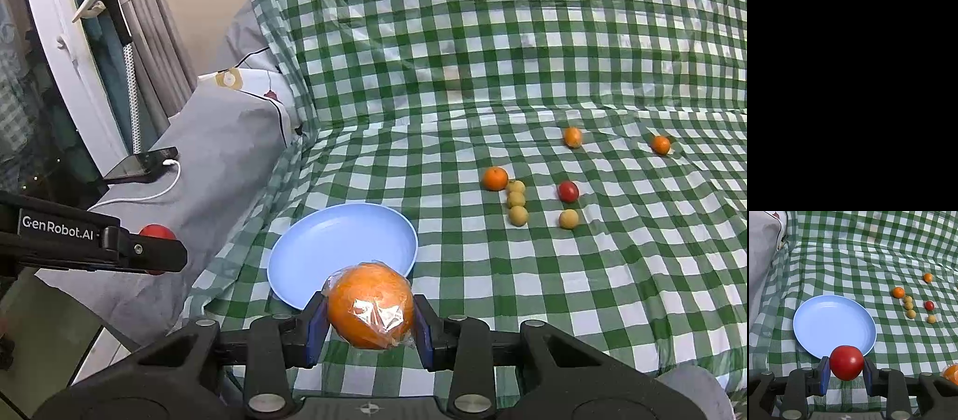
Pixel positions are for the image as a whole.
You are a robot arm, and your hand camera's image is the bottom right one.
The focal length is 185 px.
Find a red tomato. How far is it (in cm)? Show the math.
Location: (846, 366)
Edges: (846, 345), (846, 381)
Apparent size = 381 - 345 = 36 px
Physical size: about 2.9 cm
Distance = focal length * physical size / apparent size = 185 * 2.9 / 36 = 14.9 cm
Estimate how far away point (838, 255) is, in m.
0.661
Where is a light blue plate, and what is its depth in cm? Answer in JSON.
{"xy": [827, 322], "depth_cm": 45.7}
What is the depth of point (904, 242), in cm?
76.2
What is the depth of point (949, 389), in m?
0.078
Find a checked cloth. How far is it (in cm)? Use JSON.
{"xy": [902, 225], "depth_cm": 70.5}
